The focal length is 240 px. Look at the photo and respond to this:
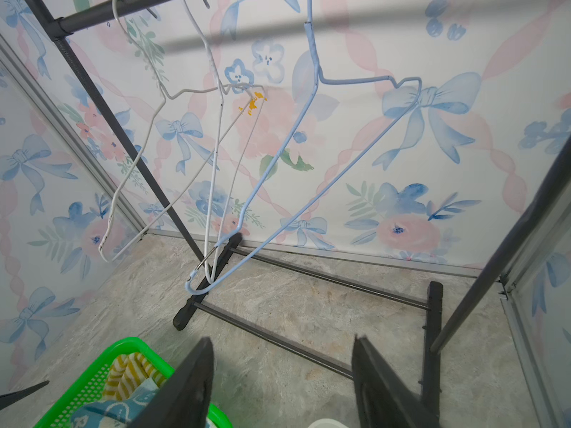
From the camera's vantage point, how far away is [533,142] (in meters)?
0.403

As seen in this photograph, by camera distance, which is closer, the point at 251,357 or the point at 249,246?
the point at 251,357

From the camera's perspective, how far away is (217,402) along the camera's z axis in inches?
19.62

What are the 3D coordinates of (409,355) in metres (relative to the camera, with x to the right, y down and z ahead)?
(0.256, 0.272, 0.491)

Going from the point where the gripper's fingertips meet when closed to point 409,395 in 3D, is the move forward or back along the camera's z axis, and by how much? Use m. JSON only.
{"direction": "back", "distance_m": 0.031}

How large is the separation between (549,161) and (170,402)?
0.618 m

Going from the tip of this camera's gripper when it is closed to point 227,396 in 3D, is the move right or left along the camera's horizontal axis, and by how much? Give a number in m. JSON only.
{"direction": "left", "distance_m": 0.123}

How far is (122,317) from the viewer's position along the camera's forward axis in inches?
27.31

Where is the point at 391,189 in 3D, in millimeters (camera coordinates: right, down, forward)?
(242, -51, 546)

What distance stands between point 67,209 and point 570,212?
1.239m

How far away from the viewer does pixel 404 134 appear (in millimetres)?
462

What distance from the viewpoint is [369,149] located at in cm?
50.4

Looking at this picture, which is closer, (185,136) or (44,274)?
(185,136)

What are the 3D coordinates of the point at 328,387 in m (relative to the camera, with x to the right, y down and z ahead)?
(0.088, 0.325, 0.479)

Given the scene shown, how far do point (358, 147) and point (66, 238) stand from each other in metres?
0.907

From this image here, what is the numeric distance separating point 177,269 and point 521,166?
35.19 inches

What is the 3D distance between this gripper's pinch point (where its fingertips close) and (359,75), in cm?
45.3

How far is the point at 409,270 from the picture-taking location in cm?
62.3

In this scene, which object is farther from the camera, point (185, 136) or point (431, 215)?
point (185, 136)

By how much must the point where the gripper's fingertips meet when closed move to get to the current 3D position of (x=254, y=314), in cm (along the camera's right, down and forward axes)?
(-8.1, 19.1, 52.6)

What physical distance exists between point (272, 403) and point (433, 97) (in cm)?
61.4

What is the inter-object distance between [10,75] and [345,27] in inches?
32.89

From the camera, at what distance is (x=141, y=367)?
1.653 feet

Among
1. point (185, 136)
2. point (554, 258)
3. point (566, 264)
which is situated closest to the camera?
point (566, 264)

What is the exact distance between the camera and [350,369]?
49.0 centimetres

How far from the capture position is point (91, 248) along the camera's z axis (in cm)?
83.4

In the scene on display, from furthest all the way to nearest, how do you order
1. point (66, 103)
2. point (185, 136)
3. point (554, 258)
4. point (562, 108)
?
point (66, 103), point (185, 136), point (554, 258), point (562, 108)
